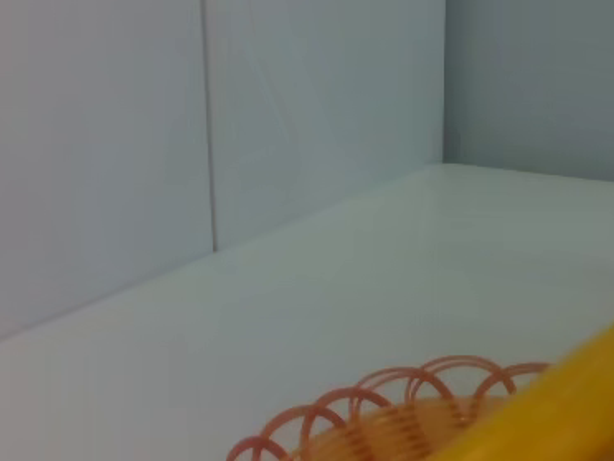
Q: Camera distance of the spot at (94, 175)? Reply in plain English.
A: Its depth is about 61.3 cm.
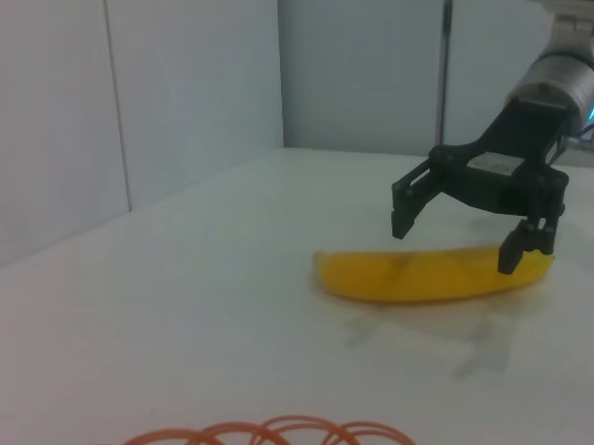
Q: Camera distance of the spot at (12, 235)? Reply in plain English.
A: Its depth is about 59.9 cm.
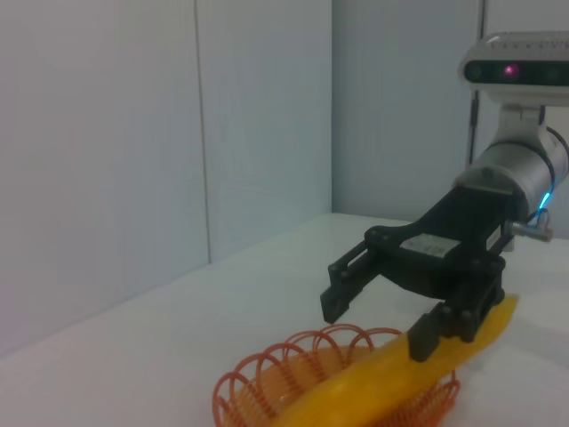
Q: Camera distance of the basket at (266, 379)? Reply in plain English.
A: Its depth is about 36.8 cm.
